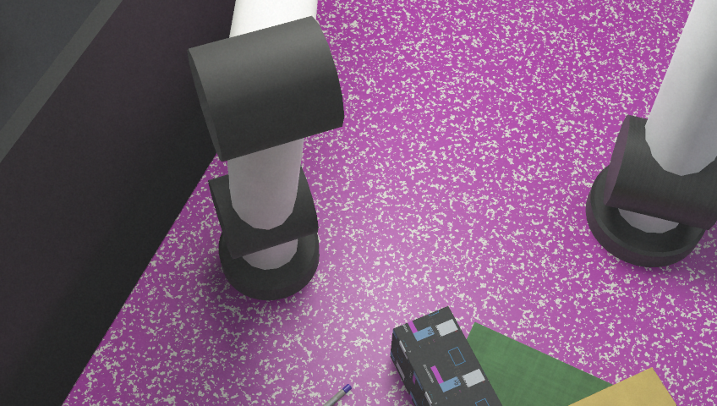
Q1. Work out whether the spot at pixel (658, 168) or the spot at pixel (30, 83) is the more distant one. Format: JSON
A1. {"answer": "spot at pixel (30, 83)"}

Q2. the depth at the spot at pixel (526, 148) (metres)? Format: JSON
A2. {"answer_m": 1.216}

Q3. Using depth, how far is the spot at pixel (409, 129) from the spot at pixel (271, 249) (metres)? Format: JSON
A3. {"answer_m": 0.288}

Q4. Estimate how far the spot at pixel (417, 168) lies from the spot at pixel (526, 148) in the physical scene. Give it in metres. Format: JSON
A4. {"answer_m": 0.146}

Q5. Relative to the camera, is the spot at pixel (409, 129) nearer than the spot at pixel (271, 249)? Format: JSON
A5. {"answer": false}

Q6. I need to know: is the spot at pixel (417, 168) nearer the camera than the spot at pixel (472, 359) is? Format: JSON
A6. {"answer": false}

